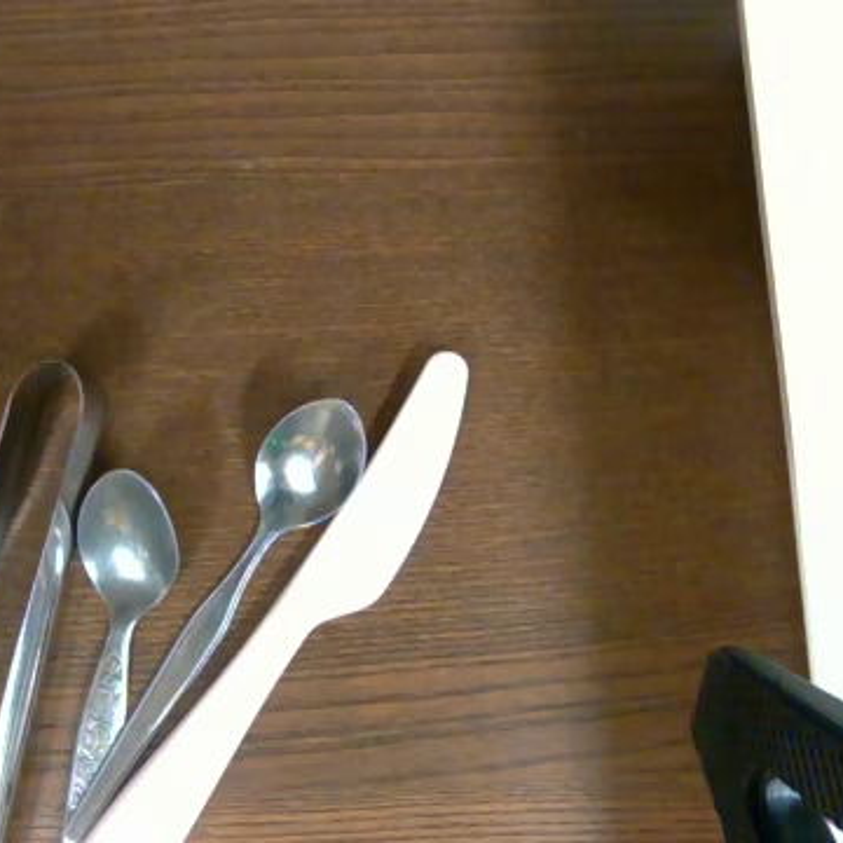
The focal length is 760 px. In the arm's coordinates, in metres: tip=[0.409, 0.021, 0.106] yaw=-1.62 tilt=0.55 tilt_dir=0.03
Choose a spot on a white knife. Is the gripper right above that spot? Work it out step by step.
White knife: pixel (347, 572)
Going straight down, the gripper lands at: (356, 586)
Offset right in the image ≈ -0.002 m
Offset up in the image ≈ 0.004 m
Image right, in the arm's axes = (cos(yaw), sin(yaw)) = (cos(-1.62), sin(-1.62)) = (-0.049, -0.999)
Image up, in the arm's axes = (-sin(yaw), cos(yaw)) = (0.999, -0.049)
Move = offset right · image right + offset up · image up = -0.002 · (-0.049, -0.999) + 0.004 · (0.999, -0.049) = (0.004, 0.002) m
New position = tip + move = (0.409, 0.021) + (0.004, 0.002) = (0.413, 0.023) m
Distance to move = √(0.004² + 0.002²) = 0.004 m
Lined up (within 0.02 m)? 0.004 < 0.02, so yes
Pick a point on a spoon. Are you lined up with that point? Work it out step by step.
Spoon: pixel (310, 457)
Going straight down, the gripper lands at: (356, 586)
Offset right in the image ≈ -0.012 m
Offset up in the image ≈ 0.034 m
Image right, in the arm's axes = (cos(yaw), sin(yaw)) = (cos(-1.62), sin(-1.62)) = (-0.049, -0.999)
Image up, in the arm's axes = (-sin(yaw), cos(yaw)) = (0.999, -0.049)
Move = offset right · image right + offset up · image up = -0.012 · (-0.049, -0.999) + 0.034 · (0.999, -0.049) = (0.035, 0.010) m
New position = tip + move = (0.409, 0.021) + (0.035, 0.010) = (0.444, 0.031) m
Distance to move = √(0.035² + 0.010²) = 0.036 m
Lined up (within 0.02 m)? 0.036 ≥ 0.02, so no
